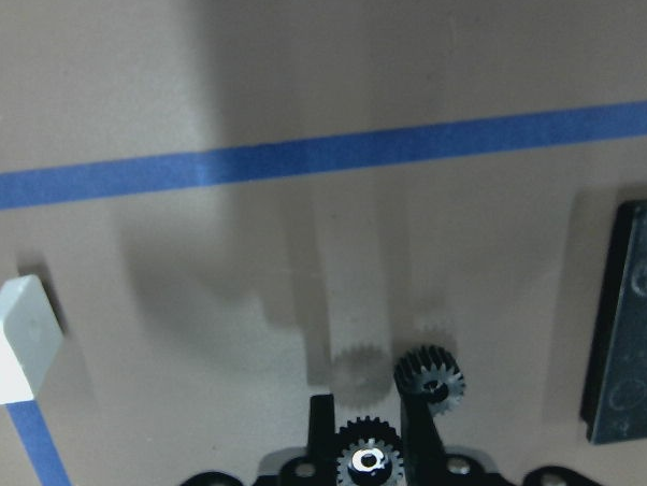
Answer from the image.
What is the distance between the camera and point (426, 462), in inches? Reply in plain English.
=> Seen from the camera, point (426, 462) lies at a depth of 4.7 in.
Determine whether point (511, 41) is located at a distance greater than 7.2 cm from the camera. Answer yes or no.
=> yes
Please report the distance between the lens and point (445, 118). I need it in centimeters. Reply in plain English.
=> Measured from the camera, point (445, 118) is 13.7 cm away.
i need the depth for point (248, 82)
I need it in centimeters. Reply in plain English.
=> From the viewpoint of this photo, point (248, 82) is 13.0 cm away.
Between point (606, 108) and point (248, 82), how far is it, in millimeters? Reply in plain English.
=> Between point (248, 82) and point (606, 108), the distance is 99 mm.
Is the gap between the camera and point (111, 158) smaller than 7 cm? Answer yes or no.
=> no
